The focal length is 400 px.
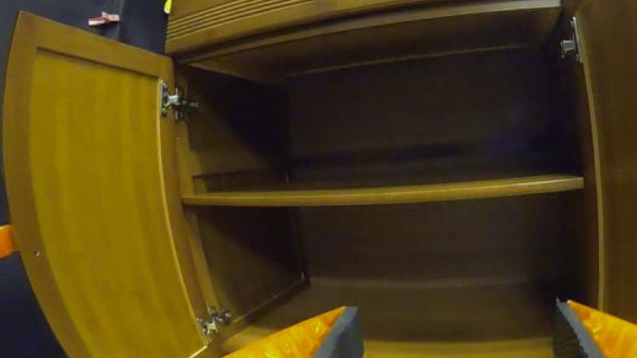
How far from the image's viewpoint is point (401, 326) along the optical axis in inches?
26.03

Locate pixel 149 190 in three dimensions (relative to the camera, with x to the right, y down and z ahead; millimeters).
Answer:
(-238, 23, 515)

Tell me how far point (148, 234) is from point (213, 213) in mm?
148

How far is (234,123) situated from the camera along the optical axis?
691mm

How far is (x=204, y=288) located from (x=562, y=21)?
652 mm

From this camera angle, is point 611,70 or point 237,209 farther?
point 237,209

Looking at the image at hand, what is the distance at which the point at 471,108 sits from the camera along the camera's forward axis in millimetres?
691

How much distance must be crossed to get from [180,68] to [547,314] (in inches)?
29.78

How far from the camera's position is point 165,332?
0.499 meters

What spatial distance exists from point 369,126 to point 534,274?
1.605 feet

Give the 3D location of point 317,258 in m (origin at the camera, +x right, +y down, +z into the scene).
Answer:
(-0.009, 0.205, 0.891)

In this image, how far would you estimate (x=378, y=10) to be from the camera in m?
0.412

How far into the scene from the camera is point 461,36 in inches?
19.13

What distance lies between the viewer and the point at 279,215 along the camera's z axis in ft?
2.694

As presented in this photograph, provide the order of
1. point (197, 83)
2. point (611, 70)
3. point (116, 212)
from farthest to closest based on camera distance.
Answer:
point (197, 83) → point (116, 212) → point (611, 70)

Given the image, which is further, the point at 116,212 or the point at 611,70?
the point at 116,212

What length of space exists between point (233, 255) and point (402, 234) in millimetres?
353

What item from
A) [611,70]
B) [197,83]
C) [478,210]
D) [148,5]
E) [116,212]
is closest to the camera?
[611,70]

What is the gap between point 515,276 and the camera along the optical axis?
2.363 ft

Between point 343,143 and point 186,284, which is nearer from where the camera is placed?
point 186,284

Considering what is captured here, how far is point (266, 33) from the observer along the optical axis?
0.480 meters

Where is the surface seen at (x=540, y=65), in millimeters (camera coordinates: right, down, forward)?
(406, -240, 622)

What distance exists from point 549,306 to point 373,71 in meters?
0.624
